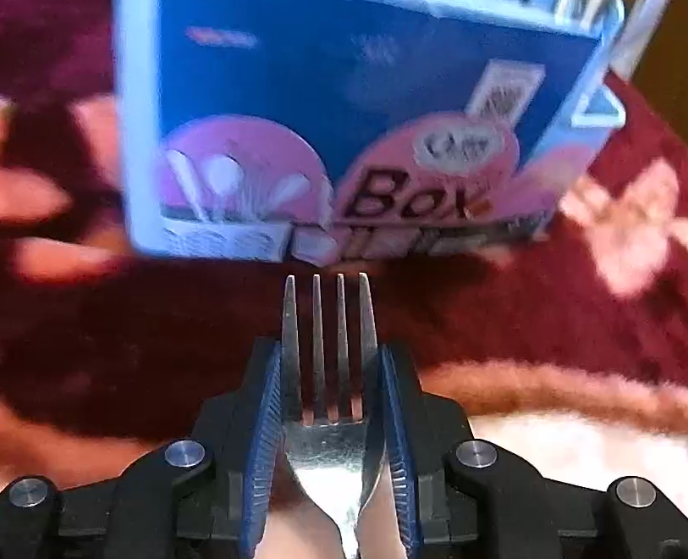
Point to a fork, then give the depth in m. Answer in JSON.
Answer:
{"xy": [331, 456], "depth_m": 0.114}

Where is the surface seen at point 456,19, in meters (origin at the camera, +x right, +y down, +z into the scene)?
(0.028, -0.062, 0.113)

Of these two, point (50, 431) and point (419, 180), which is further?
point (419, 180)

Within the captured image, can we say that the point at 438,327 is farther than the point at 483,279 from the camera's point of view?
No

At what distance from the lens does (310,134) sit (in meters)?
0.14

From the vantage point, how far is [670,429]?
0.569 feet

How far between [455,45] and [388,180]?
0.05 metres

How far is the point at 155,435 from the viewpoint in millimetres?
137

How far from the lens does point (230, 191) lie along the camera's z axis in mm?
155

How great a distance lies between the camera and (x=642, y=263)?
0.23 metres

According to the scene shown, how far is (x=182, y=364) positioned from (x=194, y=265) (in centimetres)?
4.0

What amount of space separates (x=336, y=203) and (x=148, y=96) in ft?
0.22

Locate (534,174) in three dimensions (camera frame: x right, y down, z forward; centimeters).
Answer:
(7.1, -3.8, 18.2)

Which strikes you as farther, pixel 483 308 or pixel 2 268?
pixel 483 308

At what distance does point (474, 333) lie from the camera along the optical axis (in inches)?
7.32

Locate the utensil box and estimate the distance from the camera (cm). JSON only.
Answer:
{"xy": [348, 96], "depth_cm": 12.9}

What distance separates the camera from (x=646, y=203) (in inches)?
11.78

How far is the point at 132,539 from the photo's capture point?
0.199ft

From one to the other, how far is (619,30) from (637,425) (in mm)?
158
